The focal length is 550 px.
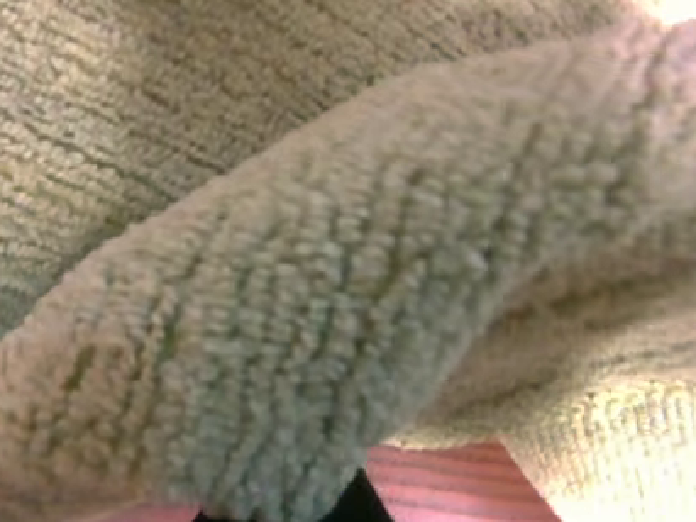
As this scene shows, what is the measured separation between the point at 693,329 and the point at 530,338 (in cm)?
3.3

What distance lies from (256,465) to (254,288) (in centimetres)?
2.4

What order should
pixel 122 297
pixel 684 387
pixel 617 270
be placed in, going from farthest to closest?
pixel 684 387 → pixel 617 270 → pixel 122 297

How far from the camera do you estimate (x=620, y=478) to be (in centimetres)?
13.3

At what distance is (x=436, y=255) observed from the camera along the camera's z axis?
7.8cm

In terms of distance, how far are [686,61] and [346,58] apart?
55mm

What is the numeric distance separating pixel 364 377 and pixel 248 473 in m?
0.020

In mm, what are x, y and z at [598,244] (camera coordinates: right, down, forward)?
(37, -2, 87)

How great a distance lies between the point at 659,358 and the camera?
11.9cm

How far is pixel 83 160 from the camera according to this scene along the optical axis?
0.274ft

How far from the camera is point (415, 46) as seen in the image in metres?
0.114

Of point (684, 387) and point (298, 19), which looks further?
point (684, 387)

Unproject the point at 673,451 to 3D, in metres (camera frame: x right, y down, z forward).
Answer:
(0.073, 0.043, 0.132)

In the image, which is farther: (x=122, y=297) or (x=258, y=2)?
(x=258, y=2)

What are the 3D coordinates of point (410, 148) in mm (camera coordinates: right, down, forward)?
(9, -16, 81)

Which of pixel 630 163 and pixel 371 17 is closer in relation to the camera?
pixel 630 163

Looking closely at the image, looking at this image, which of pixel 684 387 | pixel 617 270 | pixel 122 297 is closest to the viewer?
pixel 122 297

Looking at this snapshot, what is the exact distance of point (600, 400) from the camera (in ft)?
0.415

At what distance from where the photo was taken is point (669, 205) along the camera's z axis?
87 mm

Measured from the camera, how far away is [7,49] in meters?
0.074

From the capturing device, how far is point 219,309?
7.1cm

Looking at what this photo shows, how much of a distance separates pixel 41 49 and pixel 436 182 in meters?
0.062

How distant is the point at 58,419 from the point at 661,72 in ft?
0.321
